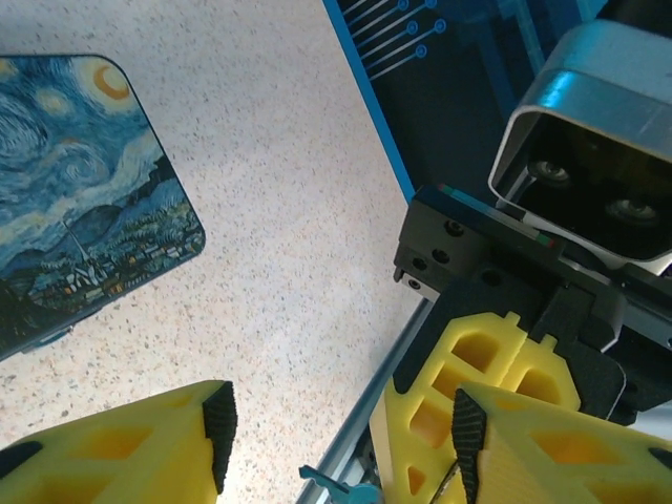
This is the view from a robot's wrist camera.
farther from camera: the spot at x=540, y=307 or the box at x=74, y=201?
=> My answer is the box at x=74, y=201.
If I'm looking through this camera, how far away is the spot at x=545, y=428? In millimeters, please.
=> Maybe 69 millimeters.
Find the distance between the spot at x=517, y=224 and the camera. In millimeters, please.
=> I'd say 134 millimeters.
